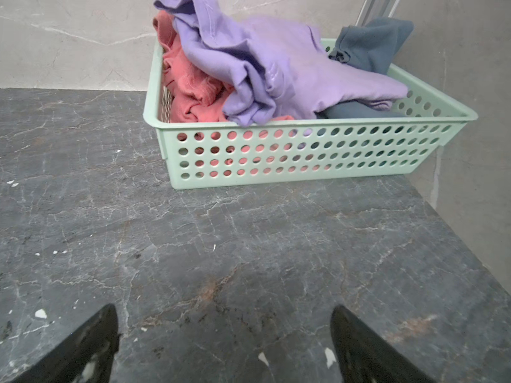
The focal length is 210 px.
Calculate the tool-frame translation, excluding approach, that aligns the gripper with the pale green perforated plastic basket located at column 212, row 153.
left: 1.1 cm, up: 2.6 cm
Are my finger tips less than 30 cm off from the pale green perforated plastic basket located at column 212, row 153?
yes
